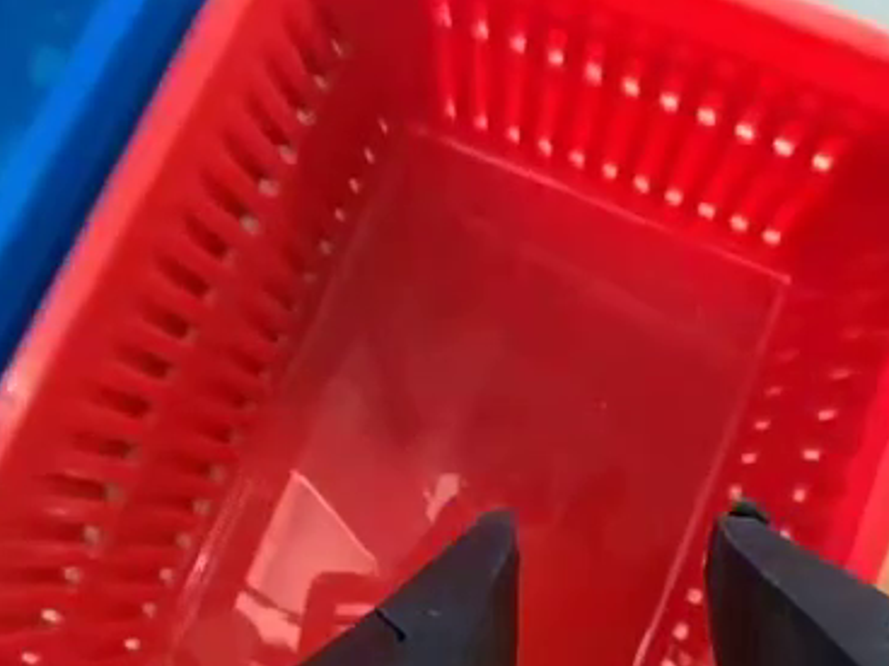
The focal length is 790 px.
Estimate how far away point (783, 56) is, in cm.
14.1
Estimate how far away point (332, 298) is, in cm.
20.0
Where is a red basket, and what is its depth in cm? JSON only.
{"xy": [532, 249], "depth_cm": 20.0}
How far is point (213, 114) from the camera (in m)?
0.143
